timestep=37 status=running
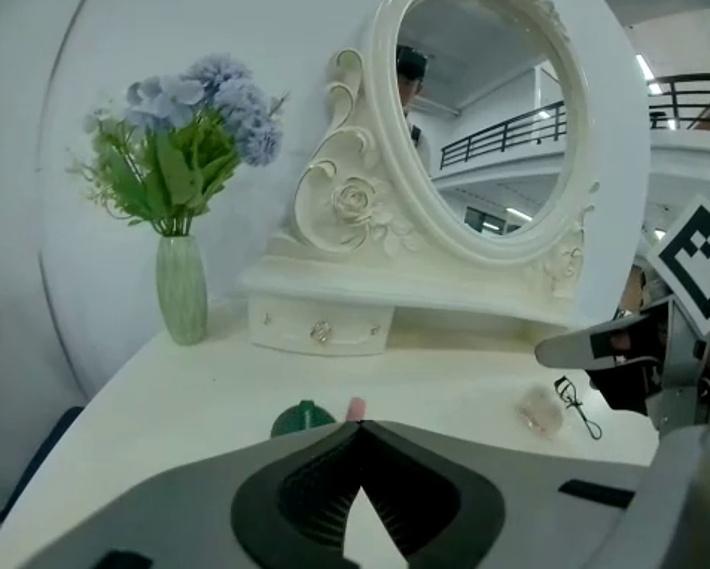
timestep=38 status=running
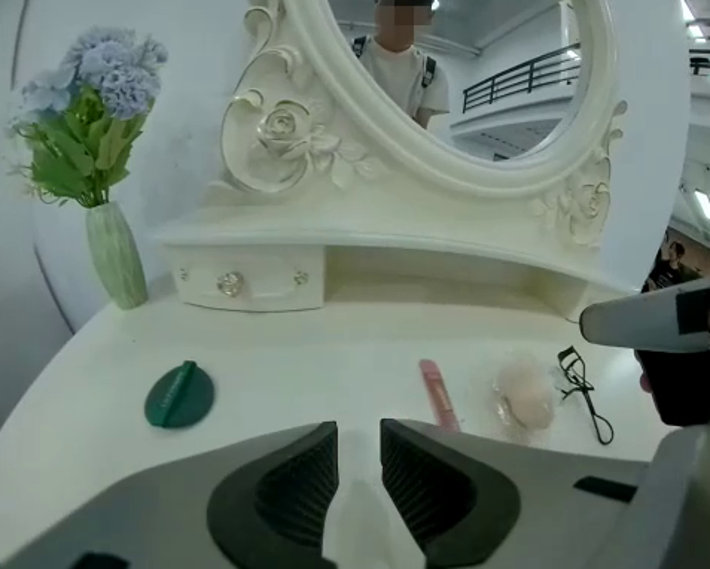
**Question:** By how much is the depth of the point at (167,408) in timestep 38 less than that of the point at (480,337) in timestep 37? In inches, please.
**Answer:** 11.6

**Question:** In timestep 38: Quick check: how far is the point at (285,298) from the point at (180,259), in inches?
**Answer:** 4.6

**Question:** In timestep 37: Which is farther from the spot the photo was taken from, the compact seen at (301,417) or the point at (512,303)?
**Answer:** point at (512,303)

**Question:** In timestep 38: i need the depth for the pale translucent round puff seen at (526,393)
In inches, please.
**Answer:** 5.1

